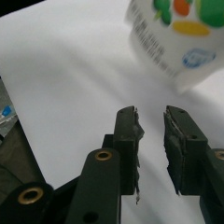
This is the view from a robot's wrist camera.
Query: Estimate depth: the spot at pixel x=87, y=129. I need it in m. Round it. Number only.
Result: 0.17
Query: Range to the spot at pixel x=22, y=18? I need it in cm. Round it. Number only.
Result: 35
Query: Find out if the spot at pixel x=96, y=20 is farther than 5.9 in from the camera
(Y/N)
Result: Y.
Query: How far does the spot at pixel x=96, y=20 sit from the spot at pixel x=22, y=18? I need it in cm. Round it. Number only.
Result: 14
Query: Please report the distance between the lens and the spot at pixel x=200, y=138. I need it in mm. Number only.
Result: 70
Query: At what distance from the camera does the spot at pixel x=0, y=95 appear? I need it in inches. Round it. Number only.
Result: 51
